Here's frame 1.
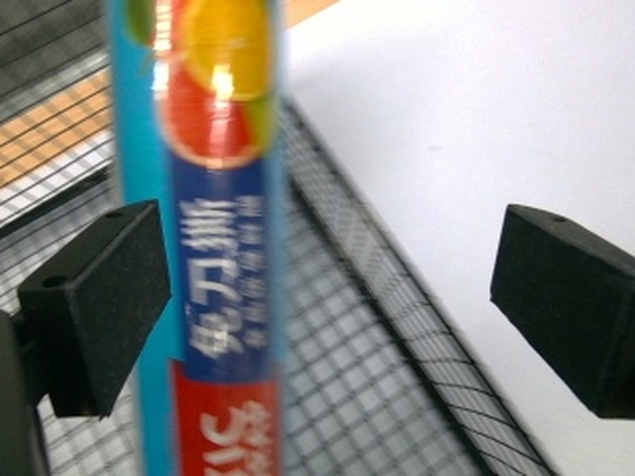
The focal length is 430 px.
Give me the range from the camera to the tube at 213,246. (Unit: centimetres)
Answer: 13.1 cm
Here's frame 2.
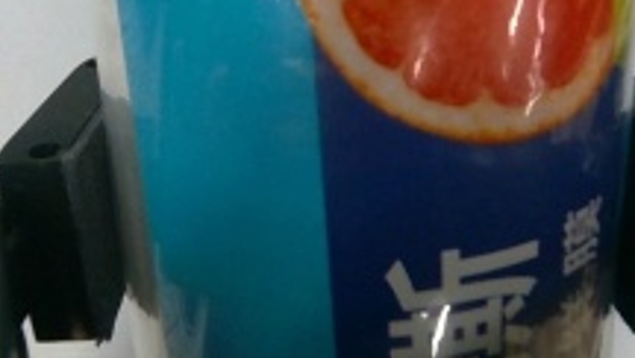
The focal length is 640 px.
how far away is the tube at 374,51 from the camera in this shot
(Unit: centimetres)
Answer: 6.0 cm
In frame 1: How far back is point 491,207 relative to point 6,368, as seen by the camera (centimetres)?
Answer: 20.3 cm
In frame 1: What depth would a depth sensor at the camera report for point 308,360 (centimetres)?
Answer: 23.7 cm
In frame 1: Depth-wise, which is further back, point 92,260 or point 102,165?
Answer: Point 102,165
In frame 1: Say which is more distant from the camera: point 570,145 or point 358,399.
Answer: Point 570,145
